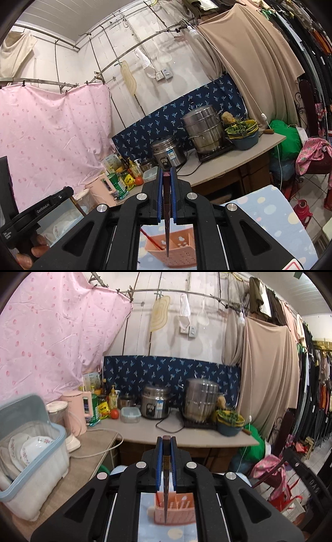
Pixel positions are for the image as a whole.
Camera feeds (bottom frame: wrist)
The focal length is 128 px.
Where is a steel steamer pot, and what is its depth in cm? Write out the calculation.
Pixel: (200, 401)
Endpoints: (196, 422), (204, 379)
Size in pixels = sqrt((204 - 196)^2 + (422 - 379)^2) = 44 px
True size: about 33.7 cm
Depth = focal length * true size / size in pixels = 128 * 33.7 / 44 = 98.0 cm
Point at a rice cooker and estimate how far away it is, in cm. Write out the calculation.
Pixel: (154, 405)
Endpoints: (141, 401), (169, 403)
Size in pixels = sqrt((169 - 141)^2 + (403 - 401)^2) = 28 px
True size: about 23.0 cm
Depth = focal length * true size / size in pixels = 128 * 23.0 / 28 = 105.1 cm
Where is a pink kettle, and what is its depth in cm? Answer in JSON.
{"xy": [78, 411], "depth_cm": 59.0}
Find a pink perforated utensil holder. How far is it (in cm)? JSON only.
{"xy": [178, 511], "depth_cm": 24.9}
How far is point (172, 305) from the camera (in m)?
1.081
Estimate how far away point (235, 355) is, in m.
1.139
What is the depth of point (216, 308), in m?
1.087
